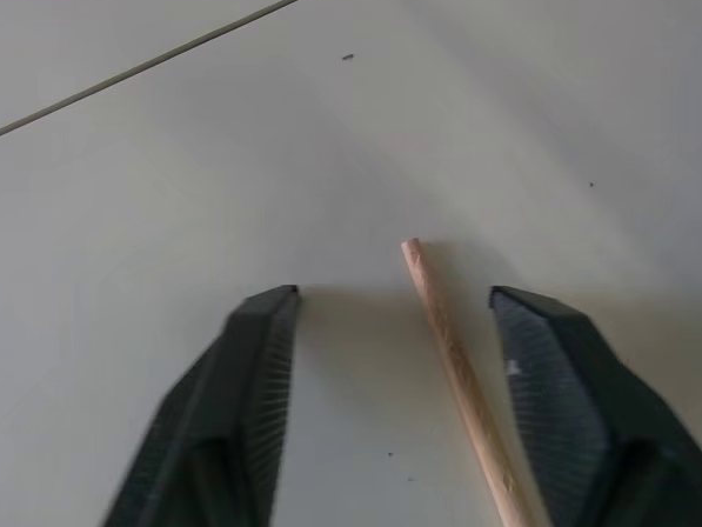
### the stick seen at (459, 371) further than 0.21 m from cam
No.

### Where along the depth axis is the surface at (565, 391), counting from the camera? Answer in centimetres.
6.8 cm.

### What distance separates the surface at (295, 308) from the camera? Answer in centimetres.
10.2 cm.

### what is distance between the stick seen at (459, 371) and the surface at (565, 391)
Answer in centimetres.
3.4 cm.

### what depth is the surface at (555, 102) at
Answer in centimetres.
12.7 cm.

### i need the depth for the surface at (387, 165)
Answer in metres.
0.120 m.

